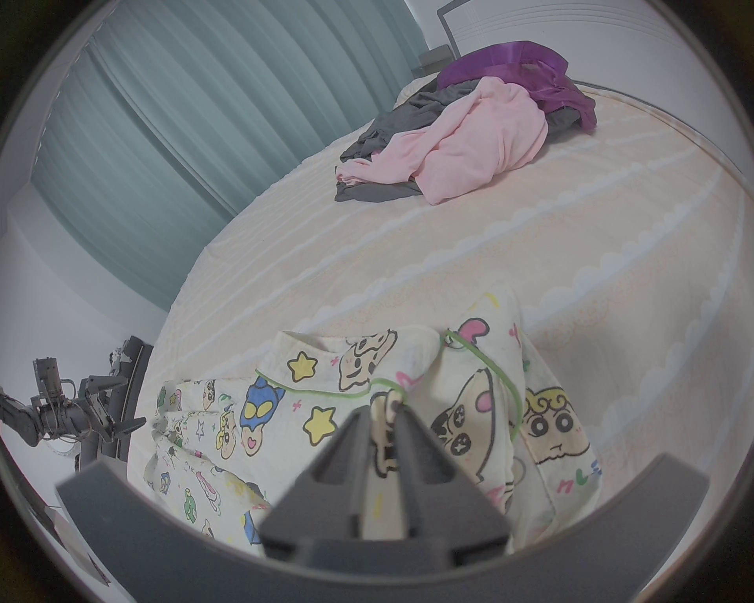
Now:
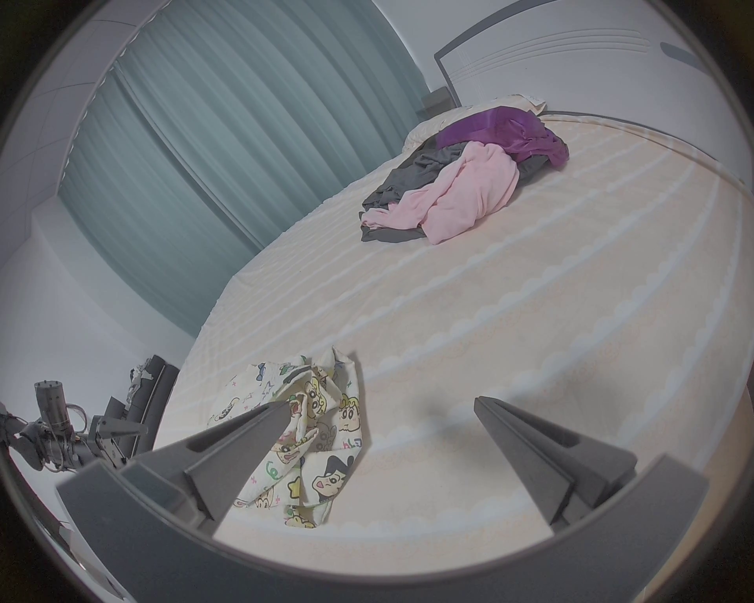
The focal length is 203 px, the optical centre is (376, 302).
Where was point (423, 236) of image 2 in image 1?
[417, 193]
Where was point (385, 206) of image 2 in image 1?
[368, 157]
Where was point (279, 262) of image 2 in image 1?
[246, 230]
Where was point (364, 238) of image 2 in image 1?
[339, 197]
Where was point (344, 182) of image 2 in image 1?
[328, 142]
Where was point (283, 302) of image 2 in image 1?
[240, 280]
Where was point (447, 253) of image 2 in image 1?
[453, 216]
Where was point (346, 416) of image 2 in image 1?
hidden
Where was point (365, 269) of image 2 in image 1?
[336, 236]
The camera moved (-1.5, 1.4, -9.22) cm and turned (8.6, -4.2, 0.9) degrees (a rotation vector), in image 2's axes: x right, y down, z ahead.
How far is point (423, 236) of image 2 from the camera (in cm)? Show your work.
In image 1: (417, 193)
Lens distortion: too large to triangulate
Estimated depth ≈ 33.3 cm
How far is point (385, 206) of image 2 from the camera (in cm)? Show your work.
In image 1: (368, 157)
Lens distortion: too large to triangulate
Estimated depth ≈ 43.7 cm
